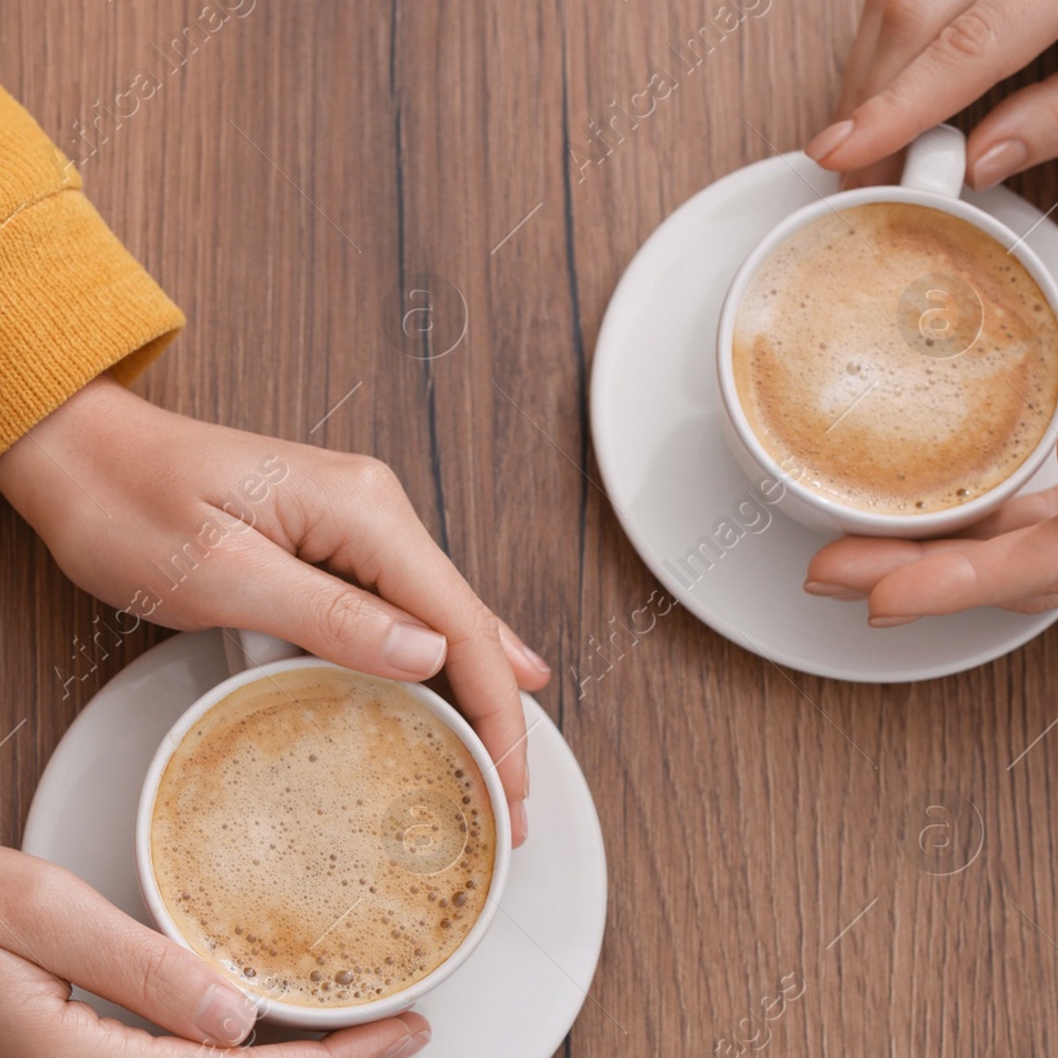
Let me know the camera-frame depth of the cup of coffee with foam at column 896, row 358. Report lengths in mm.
493 millimeters

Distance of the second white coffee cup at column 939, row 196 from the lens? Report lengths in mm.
489 millimeters

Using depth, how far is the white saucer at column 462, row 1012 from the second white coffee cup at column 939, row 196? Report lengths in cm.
22.9 centimeters

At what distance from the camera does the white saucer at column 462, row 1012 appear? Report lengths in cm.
48.0 centimeters

